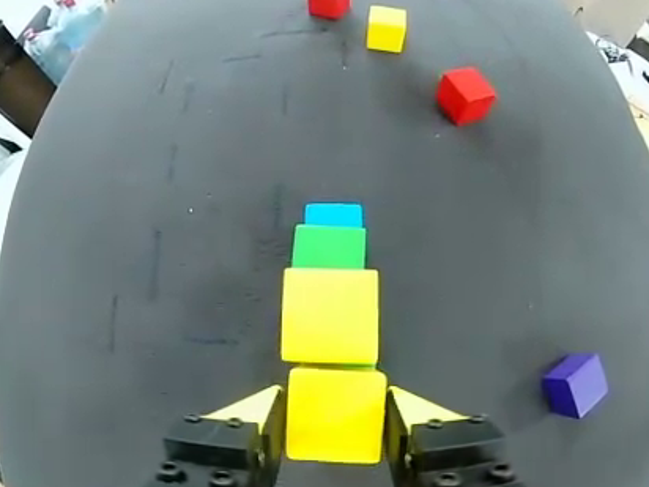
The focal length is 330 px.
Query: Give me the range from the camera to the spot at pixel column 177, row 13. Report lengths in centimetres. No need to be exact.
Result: 30 cm
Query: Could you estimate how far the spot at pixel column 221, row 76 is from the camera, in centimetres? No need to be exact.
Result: 25 cm
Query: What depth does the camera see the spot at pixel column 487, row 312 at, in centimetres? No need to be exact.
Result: 19 cm
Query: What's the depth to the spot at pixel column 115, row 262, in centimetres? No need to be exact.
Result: 21 cm
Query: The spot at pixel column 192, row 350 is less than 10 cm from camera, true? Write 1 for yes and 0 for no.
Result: 0
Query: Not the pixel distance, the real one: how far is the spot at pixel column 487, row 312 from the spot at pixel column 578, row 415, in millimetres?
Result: 93 mm
